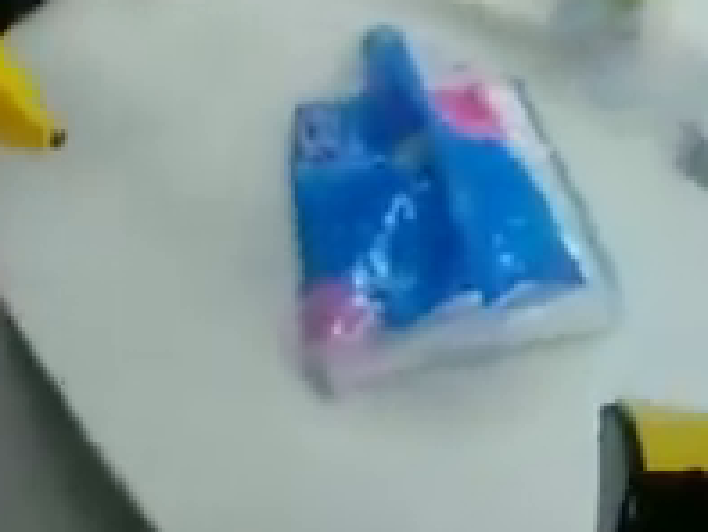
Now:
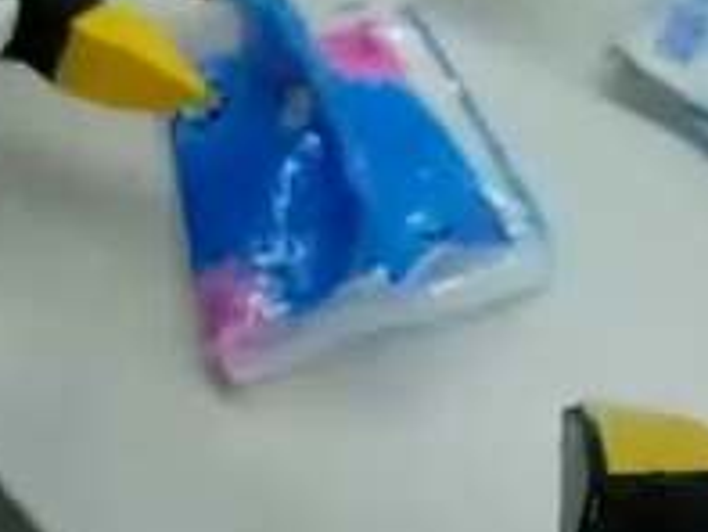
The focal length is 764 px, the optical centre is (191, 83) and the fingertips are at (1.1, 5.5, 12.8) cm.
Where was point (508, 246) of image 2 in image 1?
[582, 289]
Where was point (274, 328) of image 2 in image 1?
[372, 344]
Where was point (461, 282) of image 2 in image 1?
[537, 315]
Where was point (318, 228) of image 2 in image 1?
[419, 259]
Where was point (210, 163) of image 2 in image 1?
[325, 194]
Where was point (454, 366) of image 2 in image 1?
[528, 390]
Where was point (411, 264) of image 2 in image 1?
[497, 297]
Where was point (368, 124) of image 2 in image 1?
[471, 172]
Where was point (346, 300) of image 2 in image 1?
[437, 323]
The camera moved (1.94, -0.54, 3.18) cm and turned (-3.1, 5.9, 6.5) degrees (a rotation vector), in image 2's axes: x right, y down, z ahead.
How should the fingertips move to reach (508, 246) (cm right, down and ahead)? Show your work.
Match in image 1: (582, 289)
Lens distortion: too large to triangulate
Depth: about 19.2 cm
Right of the camera: about 8.6 cm
Down from the camera: about 4.4 cm
From the fingertips = (right, down, depth) - fingertips = (8.6, 4.4, 19.2) - (1.1, 5.5, 12.8) = (7.5, -1.1, 6.4) cm
Between the fingers? no
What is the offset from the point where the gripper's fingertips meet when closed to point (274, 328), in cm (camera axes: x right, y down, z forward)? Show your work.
Match in image 1: (372, 344)
Lens distortion: too large to triangulate
Depth: about 20.3 cm
Right of the camera: about 2.3 cm
Down from the camera: about 6.8 cm
From the fingertips = (right, down, depth) - fingertips = (2.3, 6.8, 20.3) - (1.1, 5.5, 12.8) = (1.2, 1.3, 7.5) cm
Between the fingers? no
